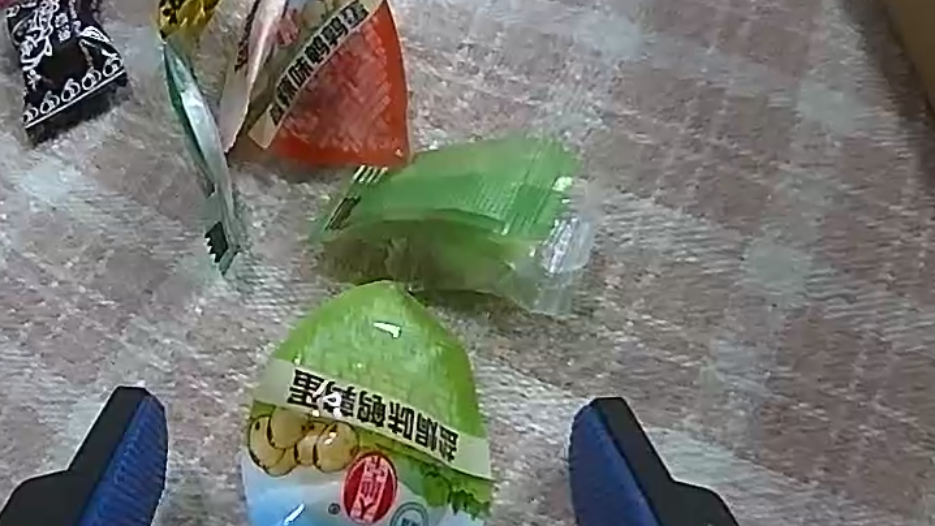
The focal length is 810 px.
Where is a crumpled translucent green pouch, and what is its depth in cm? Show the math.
Position in the image: (461, 215)
Endpoints: (444, 294), (471, 140)
Apparent span = √((471 − 444)² + (294 − 140)²) = 156 px
Physical span ≈ 2.6 cm
Distance = focal length × physical span / apparent span = 810 × 2.6 / 156 = 13.5 cm
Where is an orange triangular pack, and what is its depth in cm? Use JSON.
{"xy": [337, 78], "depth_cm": 14.5}
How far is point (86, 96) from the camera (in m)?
0.175
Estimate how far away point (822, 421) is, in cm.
11.4
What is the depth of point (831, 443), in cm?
11.2
